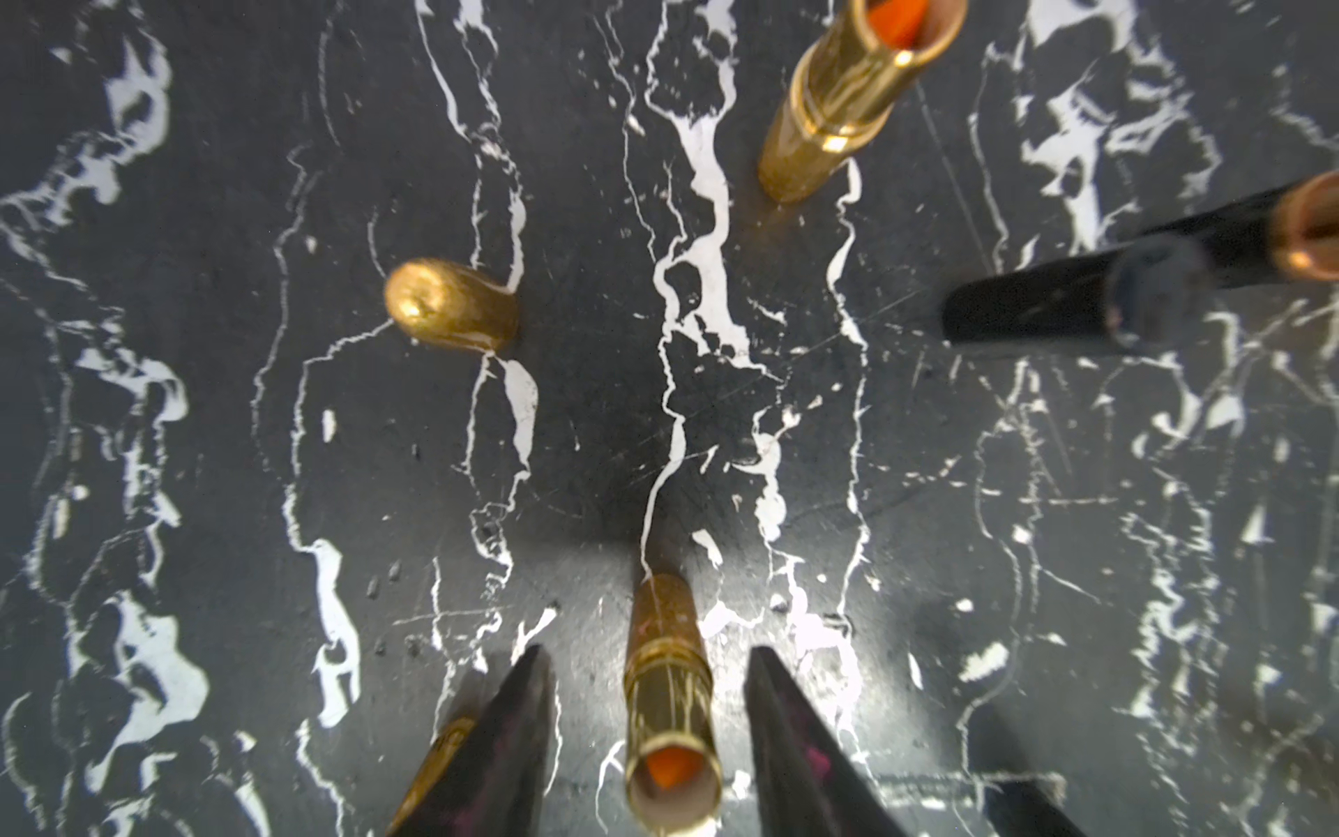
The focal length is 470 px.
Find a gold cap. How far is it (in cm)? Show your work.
Location: (443, 300)
Endpoints: (443, 344), (460, 265)
Apparent size = sqrt((460 - 443)**2 + (344 - 265)**2) = 81 px
Physical size ~ 1.6 cm
Distance = focal length * physical size / apparent size = 470 * 1.6 / 81 = 9.3 cm
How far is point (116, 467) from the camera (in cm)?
13.1
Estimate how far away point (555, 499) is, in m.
0.131
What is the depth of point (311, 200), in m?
0.125
